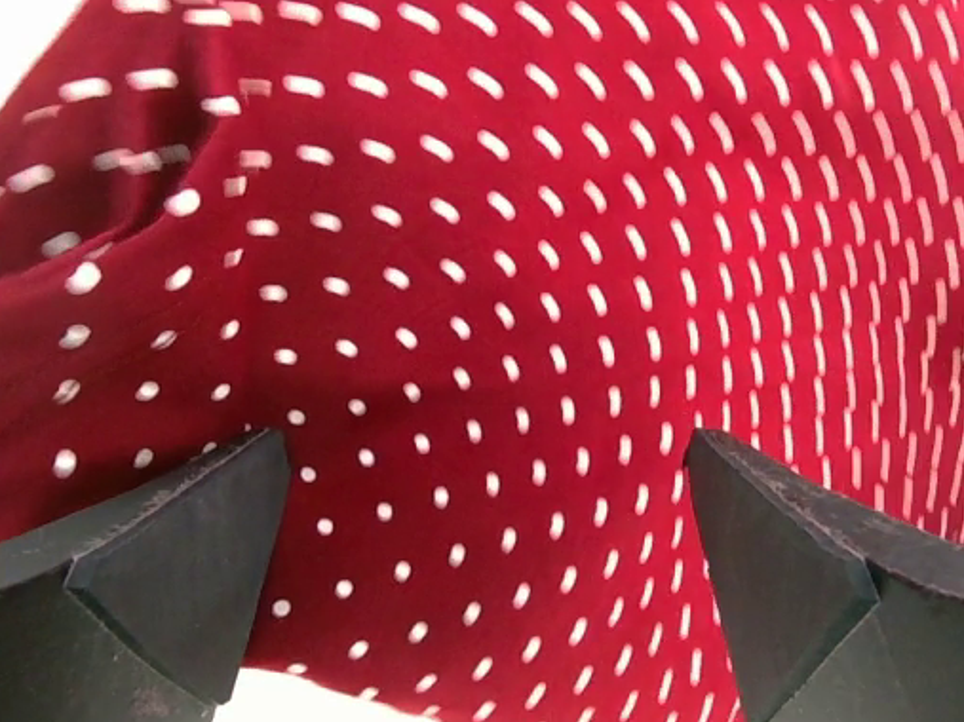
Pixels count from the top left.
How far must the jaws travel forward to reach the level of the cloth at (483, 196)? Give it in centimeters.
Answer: 3.3 centimeters more.
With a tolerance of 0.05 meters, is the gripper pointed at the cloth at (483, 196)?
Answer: Yes.
